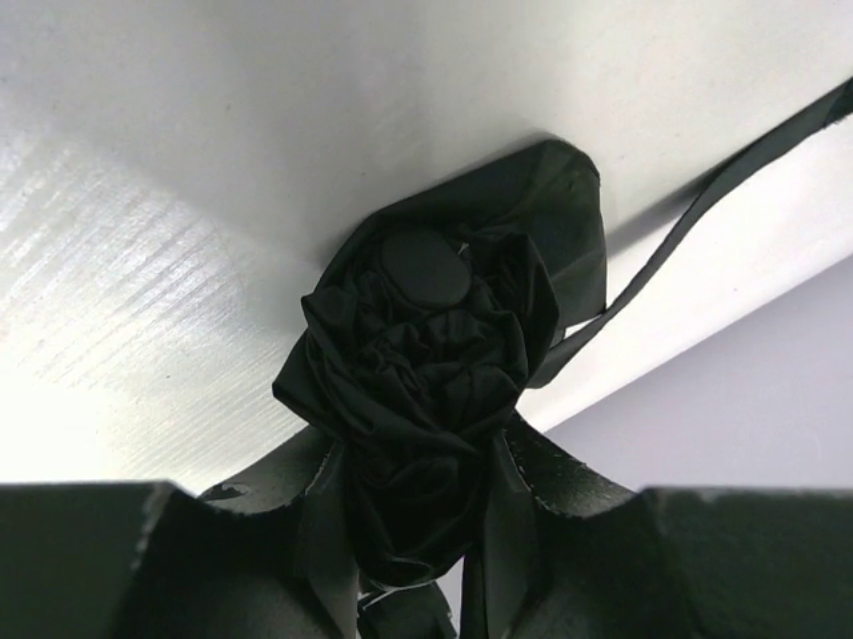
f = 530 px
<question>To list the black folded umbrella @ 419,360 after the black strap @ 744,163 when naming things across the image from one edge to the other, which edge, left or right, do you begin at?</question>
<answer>right</answer>
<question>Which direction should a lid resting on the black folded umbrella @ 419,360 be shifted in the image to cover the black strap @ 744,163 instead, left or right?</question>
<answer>right</answer>
